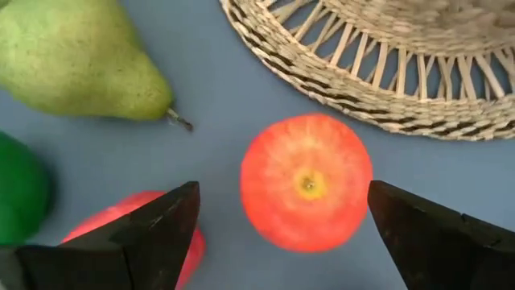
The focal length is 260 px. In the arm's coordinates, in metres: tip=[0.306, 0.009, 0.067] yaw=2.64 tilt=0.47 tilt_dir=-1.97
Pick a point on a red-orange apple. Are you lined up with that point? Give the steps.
Red-orange apple: pixel (306, 183)
Where the gripper would land: (281, 188)
Offset right in the picture ≈ 0.011 m
Offset up in the picture ≈ 0.003 m
Picture right, in the arm's axes = (cos(yaw), sin(yaw)) = (cos(2.64), sin(2.64)) = (-0.877, 0.481)
Picture up, in the arm's axes = (-sin(yaw), cos(yaw)) = (-0.481, -0.877)
Move = offset right · picture right + offset up · picture up = 0.011 · (-0.877, 0.481) + 0.003 · (-0.481, -0.877) = (-0.011, 0.003) m
Goal = tip + move = (0.306, 0.009) + (-0.011, 0.003) = (0.295, 0.012) m
Length of the move = √((-0.011)² + 0.003²) = 0.011 m
Lined up (within 0.02 m)? 0.011 < 0.02, so yes
